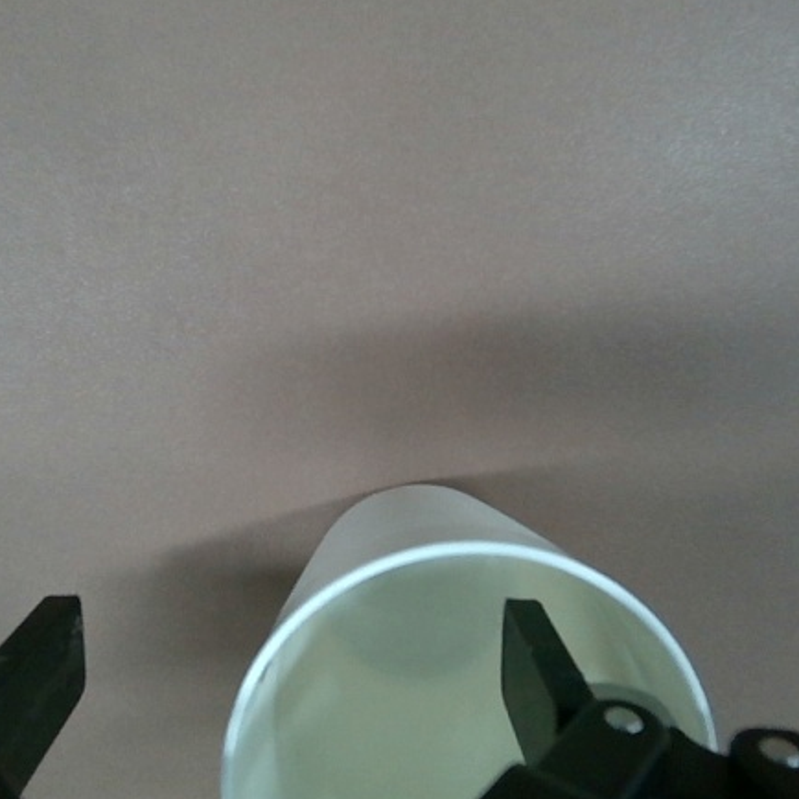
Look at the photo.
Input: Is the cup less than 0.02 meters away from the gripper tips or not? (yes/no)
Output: no
